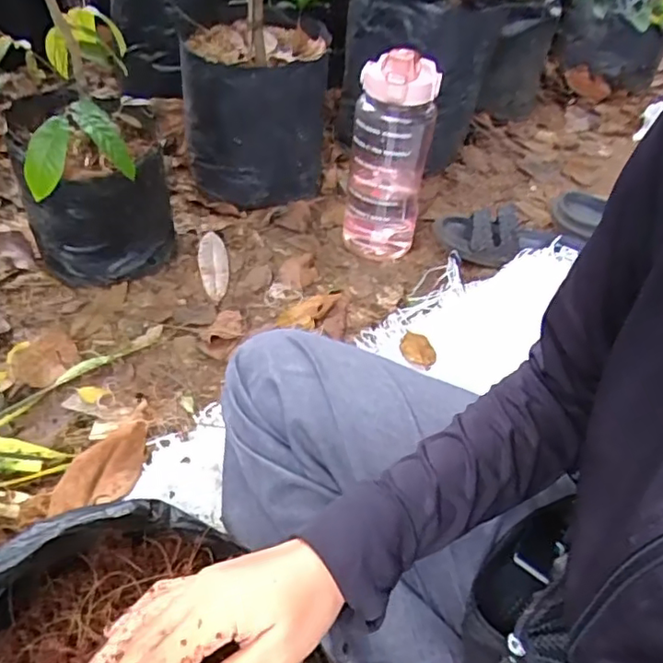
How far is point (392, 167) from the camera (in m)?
0.840
